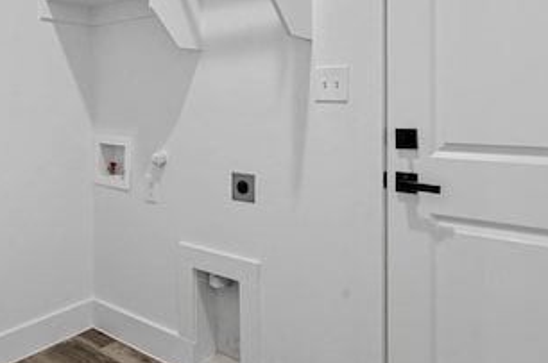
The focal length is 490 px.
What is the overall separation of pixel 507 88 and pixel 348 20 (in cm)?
50

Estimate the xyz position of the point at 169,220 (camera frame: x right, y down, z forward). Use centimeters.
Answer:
(-45, 16, 213)

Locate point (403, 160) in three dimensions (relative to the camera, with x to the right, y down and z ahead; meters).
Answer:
(0.38, -0.07, 1.50)

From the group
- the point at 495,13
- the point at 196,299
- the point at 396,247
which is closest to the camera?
the point at 495,13

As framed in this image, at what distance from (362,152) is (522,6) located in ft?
1.91

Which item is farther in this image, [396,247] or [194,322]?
[194,322]

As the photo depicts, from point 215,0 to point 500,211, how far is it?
1.21 metres

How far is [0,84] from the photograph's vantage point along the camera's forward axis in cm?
197

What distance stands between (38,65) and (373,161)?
5.04 feet

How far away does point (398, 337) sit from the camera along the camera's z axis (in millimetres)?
1582

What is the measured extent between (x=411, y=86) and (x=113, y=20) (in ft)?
4.77

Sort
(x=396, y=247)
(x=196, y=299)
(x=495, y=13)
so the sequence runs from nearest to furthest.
(x=495, y=13), (x=396, y=247), (x=196, y=299)

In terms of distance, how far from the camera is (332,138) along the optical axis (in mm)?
1609

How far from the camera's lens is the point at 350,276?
64.5 inches

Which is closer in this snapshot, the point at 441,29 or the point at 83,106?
the point at 441,29

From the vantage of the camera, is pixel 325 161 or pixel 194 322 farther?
pixel 194 322

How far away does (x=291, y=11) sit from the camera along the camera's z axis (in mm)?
1496

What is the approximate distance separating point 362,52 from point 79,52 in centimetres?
145

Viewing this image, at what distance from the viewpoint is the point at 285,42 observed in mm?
1661

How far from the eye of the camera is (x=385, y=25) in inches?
57.1

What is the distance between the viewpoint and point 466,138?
1396mm

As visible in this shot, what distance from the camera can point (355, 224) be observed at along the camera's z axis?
1594mm

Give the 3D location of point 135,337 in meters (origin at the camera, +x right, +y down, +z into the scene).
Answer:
(-0.63, 0.68, 2.31)
